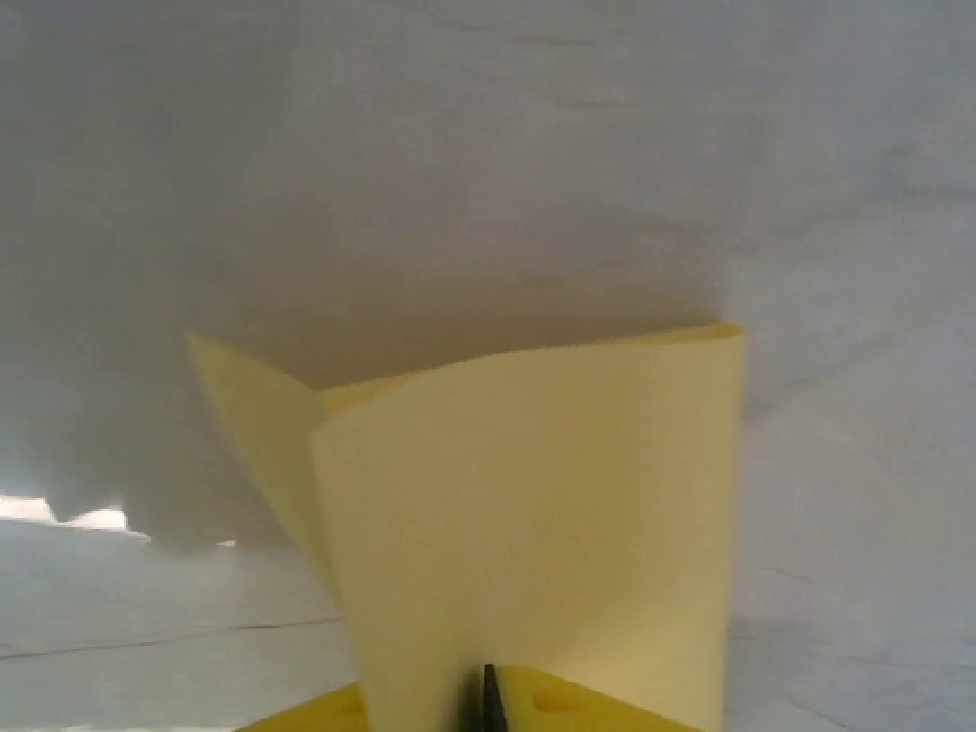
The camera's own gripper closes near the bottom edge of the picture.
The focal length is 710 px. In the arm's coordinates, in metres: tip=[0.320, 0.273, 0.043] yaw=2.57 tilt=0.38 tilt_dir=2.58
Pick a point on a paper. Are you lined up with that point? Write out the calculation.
Paper: pixel (522, 508)
Going straight down, the gripper lands at: (462, 700)
Gap right in the image ≈ 0.020 m
Gap up in the image ≈ 0.012 m
Image right, in the arm's axes = (cos(yaw), sin(yaw)) = (cos(2.57), sin(2.57)) = (-0.841, 0.541)
Image up, in the arm's axes = (-sin(yaw), cos(yaw)) = (-0.541, -0.841)
Move = gap right * image right + gap up * image up = 0.020 * (-0.841, 0.541) + 0.012 * (-0.541, -0.841) = (-0.023, 0.001) m
Target = tip + move = (0.320, 0.273) + (-0.023, 0.001) = (0.297, 0.274) m
Length of the move = sqrt((-0.023)^2 + 0.001^2) = 0.023 m
Lined up (within 0.02 m)? 0.023 >= 0.02, so no
